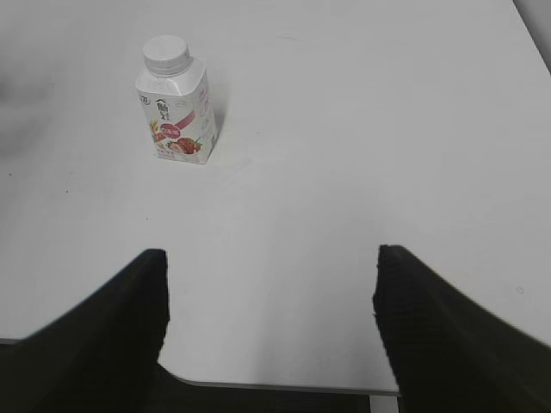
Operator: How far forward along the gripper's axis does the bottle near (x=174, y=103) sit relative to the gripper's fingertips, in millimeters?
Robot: 278 mm in the pointing direction.
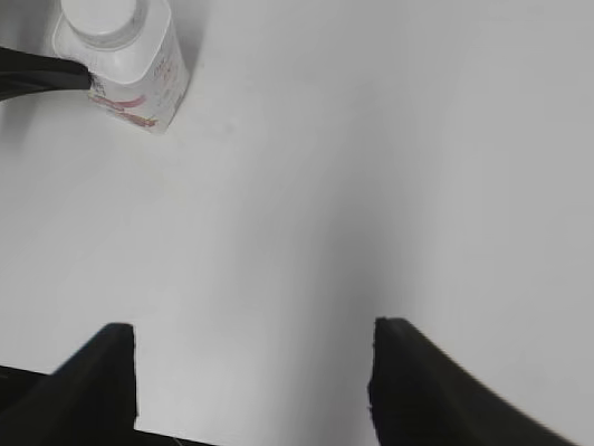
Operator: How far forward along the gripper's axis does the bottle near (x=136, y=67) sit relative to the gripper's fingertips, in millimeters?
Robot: 218 mm in the pointing direction.
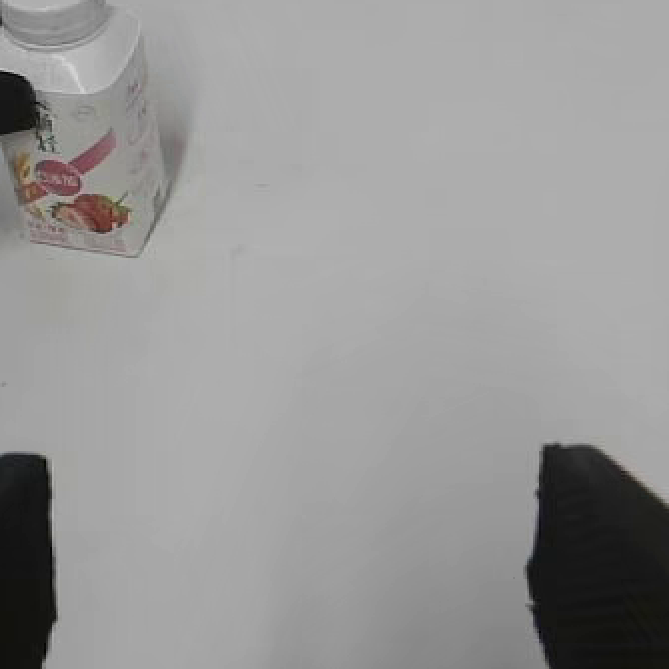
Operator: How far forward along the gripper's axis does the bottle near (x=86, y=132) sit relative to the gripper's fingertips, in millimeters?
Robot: 281 mm in the pointing direction.
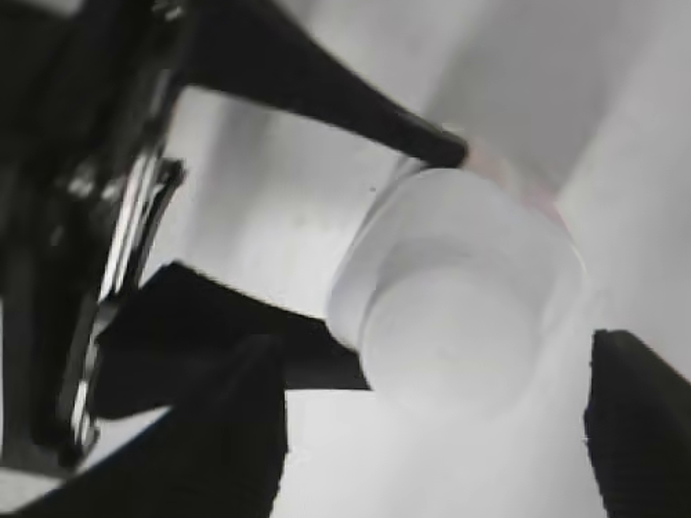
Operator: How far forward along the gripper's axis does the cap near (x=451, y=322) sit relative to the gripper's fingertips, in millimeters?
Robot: 23 mm in the pointing direction.
